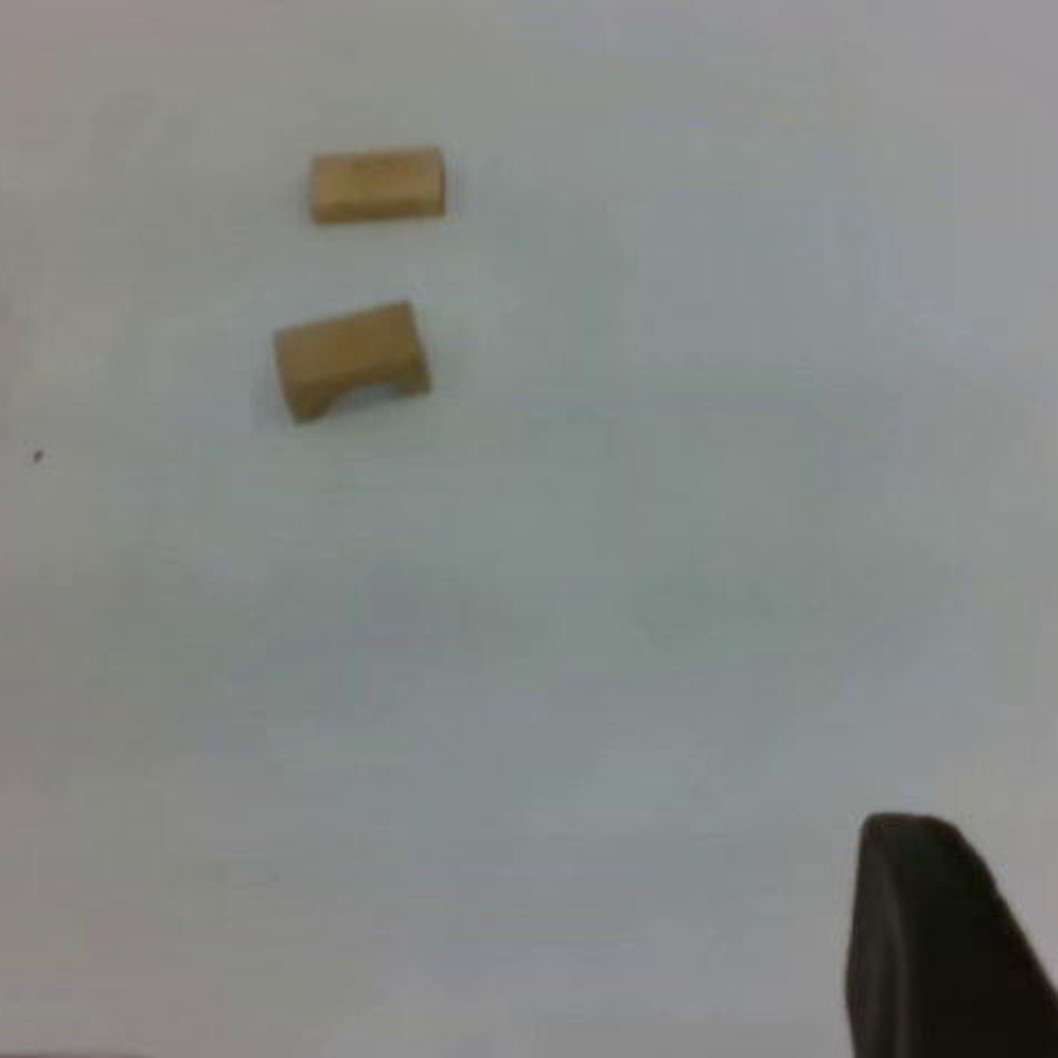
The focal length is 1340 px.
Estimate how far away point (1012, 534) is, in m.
0.571
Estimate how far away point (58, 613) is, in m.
0.576
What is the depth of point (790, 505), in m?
0.583
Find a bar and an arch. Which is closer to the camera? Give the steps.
Bar: at (378, 181), depth ~ 66.5 cm
Arch: at (353, 360), depth ~ 58.1 cm
Comparison: 58.1 < 66.5
Closer to the camera: arch
